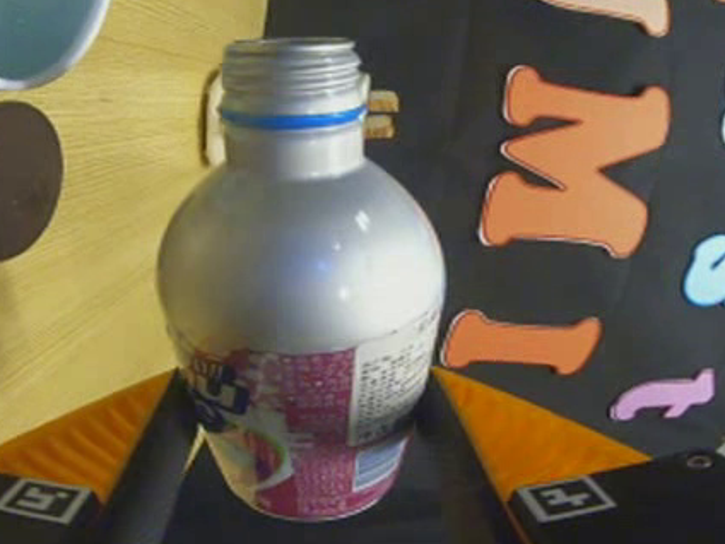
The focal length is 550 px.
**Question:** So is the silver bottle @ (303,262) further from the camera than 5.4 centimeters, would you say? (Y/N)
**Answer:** Y

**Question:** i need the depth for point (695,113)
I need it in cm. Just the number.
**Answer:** 77.8

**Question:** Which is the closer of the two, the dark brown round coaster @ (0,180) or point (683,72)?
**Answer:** dark brown round coaster @ (0,180)

